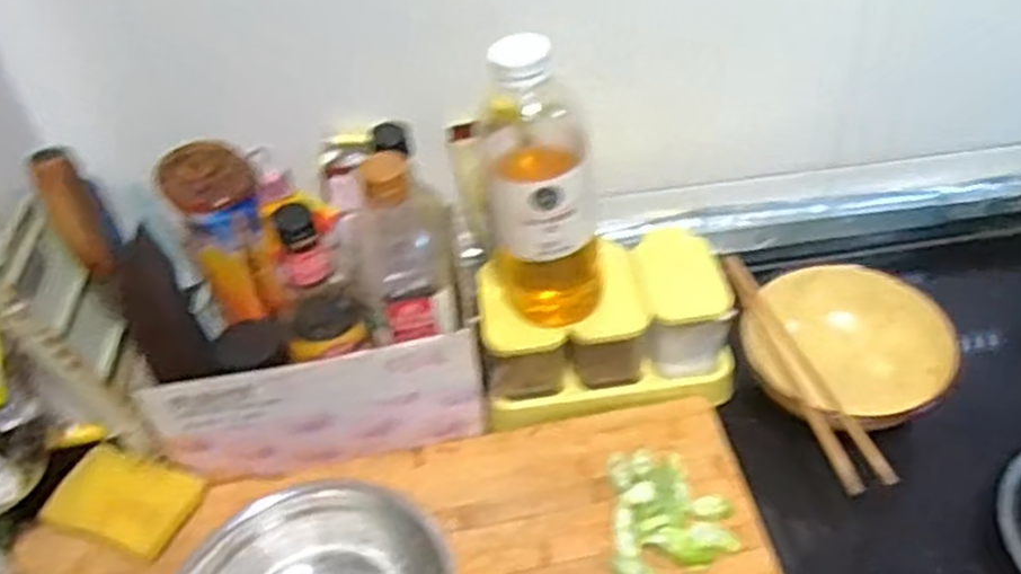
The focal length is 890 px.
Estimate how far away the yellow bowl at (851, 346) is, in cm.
76.5
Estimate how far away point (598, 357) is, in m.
0.734
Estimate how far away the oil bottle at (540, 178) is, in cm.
68.3
